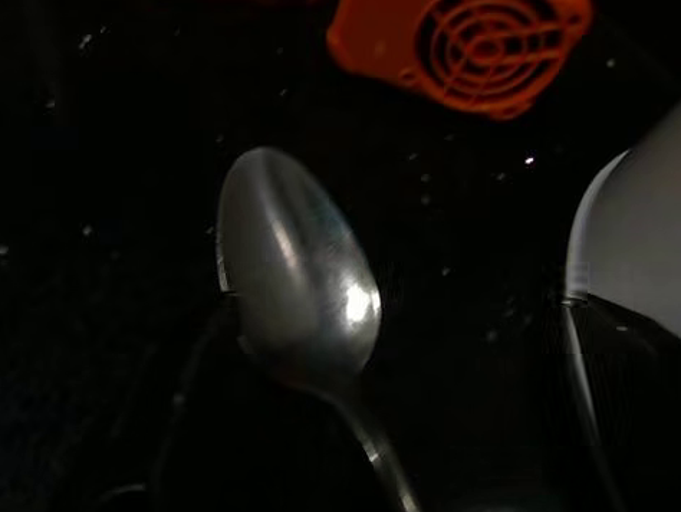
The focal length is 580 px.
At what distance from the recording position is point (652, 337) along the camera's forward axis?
0.292 ft

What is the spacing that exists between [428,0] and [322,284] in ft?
0.35

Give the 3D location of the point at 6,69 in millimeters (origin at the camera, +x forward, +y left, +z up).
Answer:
(171, 98, 55)

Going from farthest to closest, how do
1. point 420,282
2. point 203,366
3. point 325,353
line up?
point 420,282 → point 325,353 → point 203,366

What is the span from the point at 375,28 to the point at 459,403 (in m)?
0.12

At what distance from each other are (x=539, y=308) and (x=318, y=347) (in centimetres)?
8.7

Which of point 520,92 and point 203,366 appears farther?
point 520,92

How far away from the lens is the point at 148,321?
14.3 centimetres

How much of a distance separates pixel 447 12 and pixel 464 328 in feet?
0.33

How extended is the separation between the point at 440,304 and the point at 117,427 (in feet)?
0.37

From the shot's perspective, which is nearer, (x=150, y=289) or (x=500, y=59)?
(x=150, y=289)

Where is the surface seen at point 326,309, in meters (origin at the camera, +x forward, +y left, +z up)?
(0.129, 0.003, -0.012)

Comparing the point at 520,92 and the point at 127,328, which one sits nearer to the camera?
the point at 127,328

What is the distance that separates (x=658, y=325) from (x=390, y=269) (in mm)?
87

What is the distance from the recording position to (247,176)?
0.446 ft

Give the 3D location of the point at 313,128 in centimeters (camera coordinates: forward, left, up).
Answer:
(19.3, 0.9, 4.3)

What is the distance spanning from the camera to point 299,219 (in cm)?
13.5

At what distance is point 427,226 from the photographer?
185mm

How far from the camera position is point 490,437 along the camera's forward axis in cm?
15.4

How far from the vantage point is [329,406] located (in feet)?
0.43

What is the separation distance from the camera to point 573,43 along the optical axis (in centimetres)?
19.0

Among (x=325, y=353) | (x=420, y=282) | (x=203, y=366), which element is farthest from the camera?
(x=420, y=282)

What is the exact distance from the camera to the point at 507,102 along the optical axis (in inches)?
8.27
